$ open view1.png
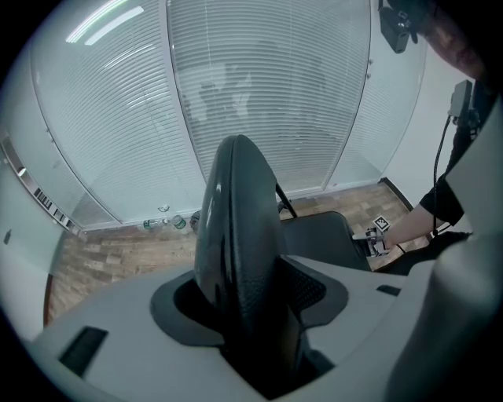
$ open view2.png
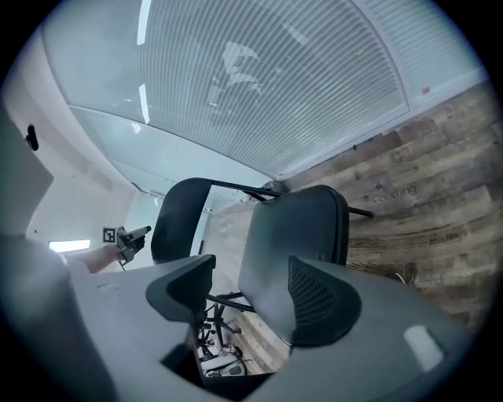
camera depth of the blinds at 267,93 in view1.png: 48.3 cm
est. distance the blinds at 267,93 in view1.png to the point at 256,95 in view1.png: 5.8 cm
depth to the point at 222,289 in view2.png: 169.1 cm
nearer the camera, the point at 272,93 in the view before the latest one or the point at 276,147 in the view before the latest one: the point at 272,93 in the view before the latest one
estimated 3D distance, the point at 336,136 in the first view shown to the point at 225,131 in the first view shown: 80.4 cm
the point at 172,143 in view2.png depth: 85.6 cm
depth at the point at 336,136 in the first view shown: 73.0 cm
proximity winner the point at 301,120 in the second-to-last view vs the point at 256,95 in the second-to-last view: the point at 256,95 in the second-to-last view
